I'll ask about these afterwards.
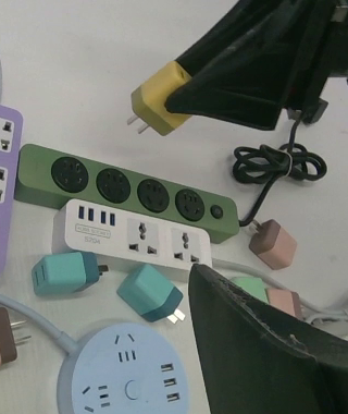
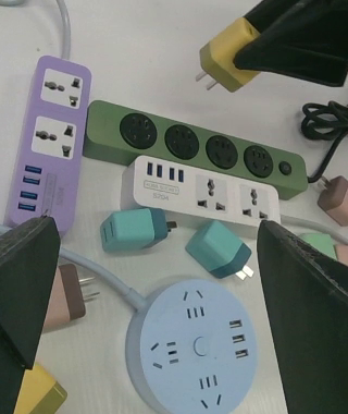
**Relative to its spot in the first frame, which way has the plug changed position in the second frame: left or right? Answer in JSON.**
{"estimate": "right"}

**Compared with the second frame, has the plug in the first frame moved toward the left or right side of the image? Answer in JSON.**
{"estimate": "left"}

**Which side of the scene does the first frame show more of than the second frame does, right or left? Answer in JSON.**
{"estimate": "right"}

